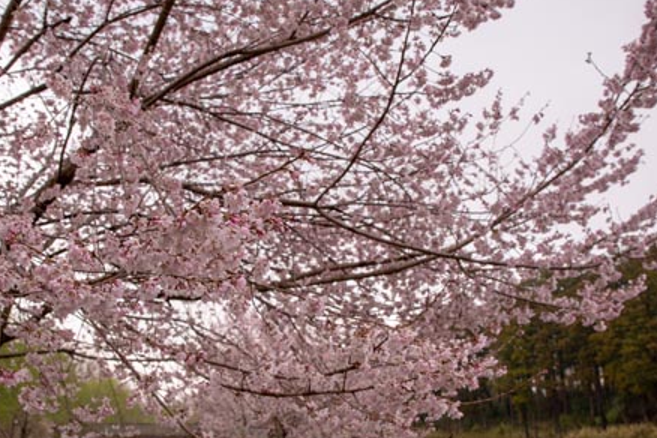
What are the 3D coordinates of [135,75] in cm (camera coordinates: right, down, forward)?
(-130, -96, 402)

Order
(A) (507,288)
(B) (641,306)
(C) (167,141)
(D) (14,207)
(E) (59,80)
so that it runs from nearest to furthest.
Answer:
(E) (59,80)
(D) (14,207)
(C) (167,141)
(A) (507,288)
(B) (641,306)

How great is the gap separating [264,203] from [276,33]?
2405mm

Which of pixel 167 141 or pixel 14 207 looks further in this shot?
pixel 167 141

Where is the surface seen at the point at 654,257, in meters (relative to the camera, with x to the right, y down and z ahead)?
(2.62, 0.32, 4.87)

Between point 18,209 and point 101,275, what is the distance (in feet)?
3.15

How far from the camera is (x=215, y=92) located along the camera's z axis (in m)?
5.74

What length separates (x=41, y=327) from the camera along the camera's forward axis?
3636mm

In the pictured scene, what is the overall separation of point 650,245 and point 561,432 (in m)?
50.1

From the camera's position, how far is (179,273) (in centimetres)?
273

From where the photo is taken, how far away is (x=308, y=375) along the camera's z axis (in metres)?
4.41

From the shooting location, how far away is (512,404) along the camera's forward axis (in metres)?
58.3

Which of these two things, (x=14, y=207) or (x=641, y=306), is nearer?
(x=14, y=207)

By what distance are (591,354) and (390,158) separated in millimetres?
48784

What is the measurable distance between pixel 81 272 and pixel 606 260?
3796 millimetres

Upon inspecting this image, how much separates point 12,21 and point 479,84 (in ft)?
12.8

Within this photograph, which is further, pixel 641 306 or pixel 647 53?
pixel 641 306

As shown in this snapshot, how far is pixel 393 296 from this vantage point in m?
6.40

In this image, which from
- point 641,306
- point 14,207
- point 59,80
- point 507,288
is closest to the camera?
point 59,80

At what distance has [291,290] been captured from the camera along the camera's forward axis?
4656 millimetres

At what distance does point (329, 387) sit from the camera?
14.5ft

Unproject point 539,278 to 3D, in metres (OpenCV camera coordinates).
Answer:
(1.80, 0.52, 5.13)

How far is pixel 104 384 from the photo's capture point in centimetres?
683
